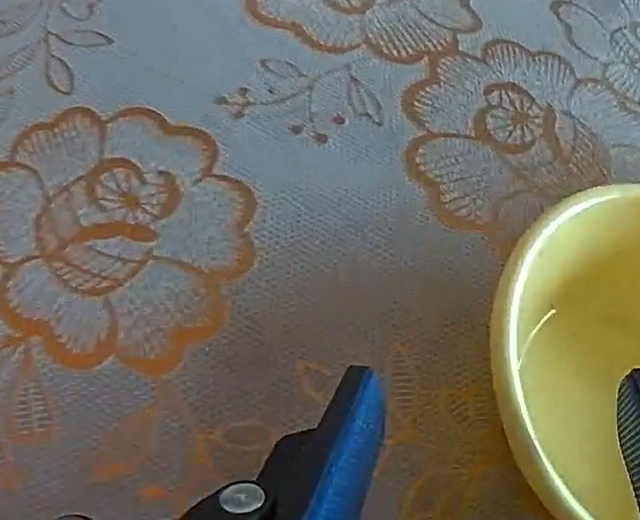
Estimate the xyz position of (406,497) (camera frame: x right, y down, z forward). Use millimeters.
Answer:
(20, 62, 150)

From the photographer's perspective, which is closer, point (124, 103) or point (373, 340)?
point (373, 340)

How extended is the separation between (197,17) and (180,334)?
0.410 feet

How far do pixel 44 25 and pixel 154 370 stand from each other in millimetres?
141

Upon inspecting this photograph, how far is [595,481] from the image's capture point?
154 mm

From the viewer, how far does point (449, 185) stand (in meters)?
0.201

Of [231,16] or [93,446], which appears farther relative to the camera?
[231,16]

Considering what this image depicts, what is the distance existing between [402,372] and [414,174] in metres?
0.069

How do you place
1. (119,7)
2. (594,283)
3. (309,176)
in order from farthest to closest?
1. (119,7)
2. (309,176)
3. (594,283)

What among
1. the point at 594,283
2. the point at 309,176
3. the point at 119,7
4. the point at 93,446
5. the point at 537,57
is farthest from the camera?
the point at 537,57

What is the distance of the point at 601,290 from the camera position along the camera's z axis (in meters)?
0.170

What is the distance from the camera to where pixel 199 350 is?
0.162 m

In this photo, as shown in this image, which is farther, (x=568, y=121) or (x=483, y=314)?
(x=568, y=121)

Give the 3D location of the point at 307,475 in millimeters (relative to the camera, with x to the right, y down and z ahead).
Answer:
(-3, 33, 90)

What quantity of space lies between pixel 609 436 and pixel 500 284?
67 millimetres

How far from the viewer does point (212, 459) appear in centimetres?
14.9

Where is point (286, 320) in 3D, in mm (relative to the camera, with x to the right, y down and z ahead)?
(-10, 17, 170)

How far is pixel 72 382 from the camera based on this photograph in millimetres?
152

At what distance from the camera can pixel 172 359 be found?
0.160 meters

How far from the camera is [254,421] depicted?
155mm

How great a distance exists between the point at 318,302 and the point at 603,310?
8.8cm

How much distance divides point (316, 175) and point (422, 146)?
4.1 centimetres

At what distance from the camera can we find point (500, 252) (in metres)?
0.191
